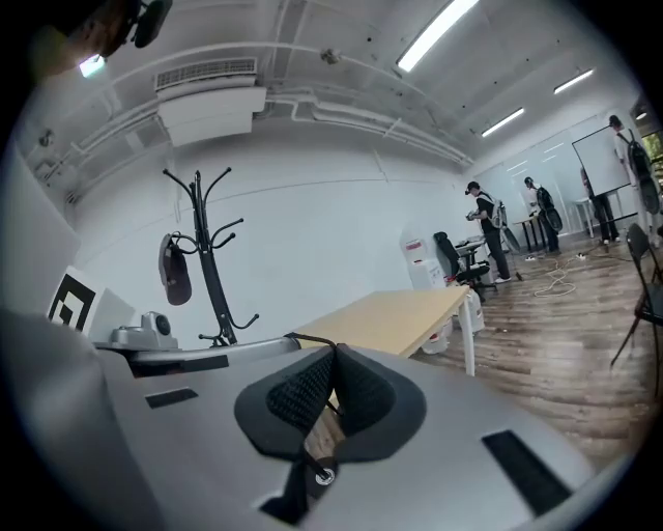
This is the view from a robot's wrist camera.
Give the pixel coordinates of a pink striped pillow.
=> I can't answer that: there isn't a pink striped pillow in the photo.
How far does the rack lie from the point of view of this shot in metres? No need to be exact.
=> 0.5 m
